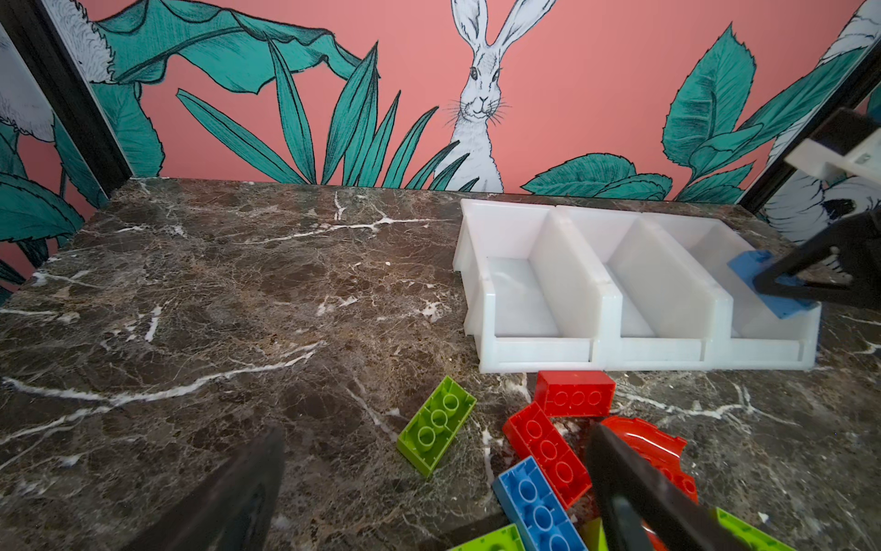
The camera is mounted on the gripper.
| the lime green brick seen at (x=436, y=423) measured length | 66 millimetres |
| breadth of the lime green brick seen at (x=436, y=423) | 32 millimetres |
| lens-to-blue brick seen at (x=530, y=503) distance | 217 millimetres |
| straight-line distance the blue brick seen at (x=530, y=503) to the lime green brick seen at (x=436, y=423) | 82 millimetres |
